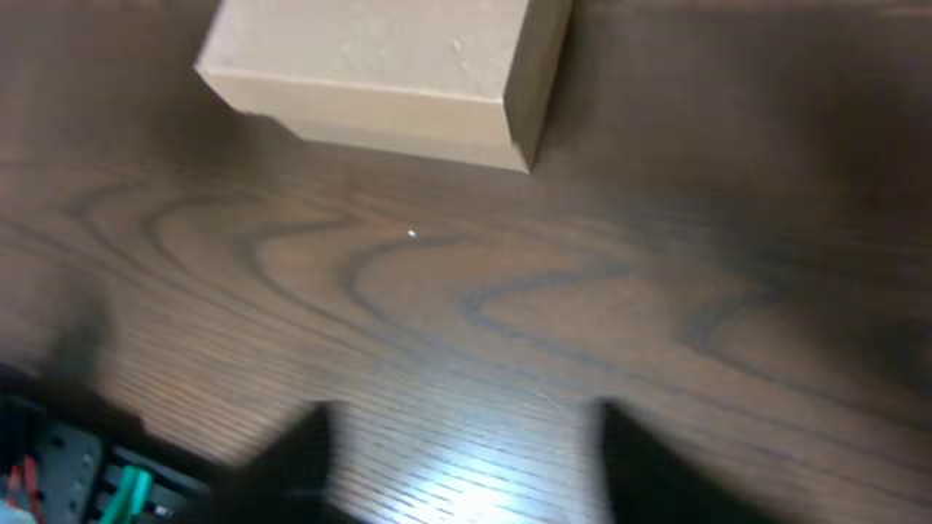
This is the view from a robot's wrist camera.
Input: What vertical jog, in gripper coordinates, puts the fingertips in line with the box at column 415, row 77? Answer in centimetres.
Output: 6 cm up
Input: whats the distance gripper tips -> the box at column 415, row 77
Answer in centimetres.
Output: around 20 cm
